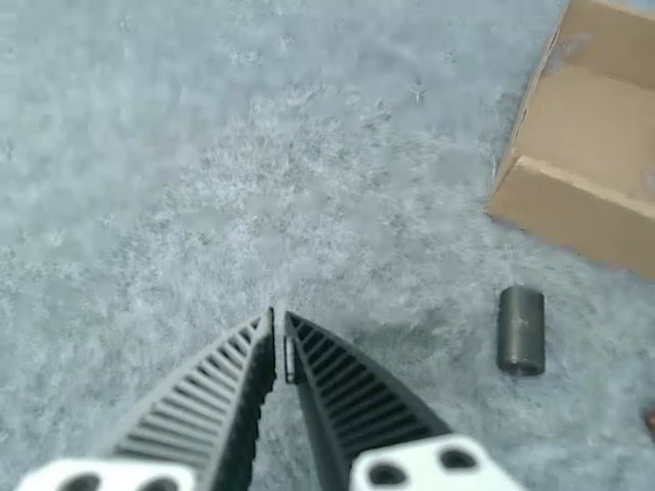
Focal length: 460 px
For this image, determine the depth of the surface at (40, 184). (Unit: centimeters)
23.4
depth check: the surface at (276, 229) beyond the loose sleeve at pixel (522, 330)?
Yes.
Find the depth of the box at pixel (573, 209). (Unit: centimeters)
21.0
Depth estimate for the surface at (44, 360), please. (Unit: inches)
7.4
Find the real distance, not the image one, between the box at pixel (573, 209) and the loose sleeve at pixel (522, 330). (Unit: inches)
2.5
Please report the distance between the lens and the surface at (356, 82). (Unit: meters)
0.272
